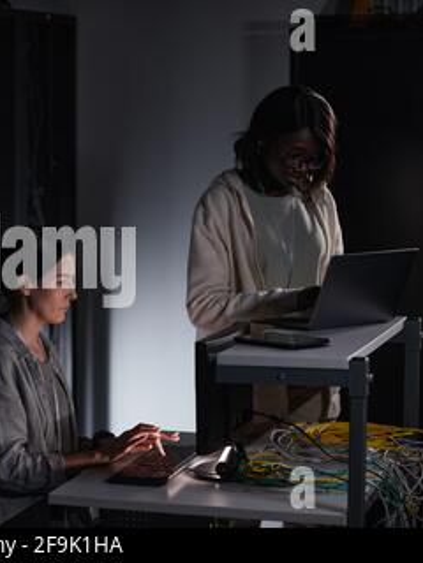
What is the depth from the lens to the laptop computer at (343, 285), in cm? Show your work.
Edges: (274, 324), (418, 249)
Actual size across the view ≈ 36.8 cm
Size in the image = √((418 - 274)² + (324 - 249)²) = 162 px
Focal length ≈ 1270 px
Depth = focal length × actual size / size in the image = 1270 × 36.8 / 162 = 288.5 cm
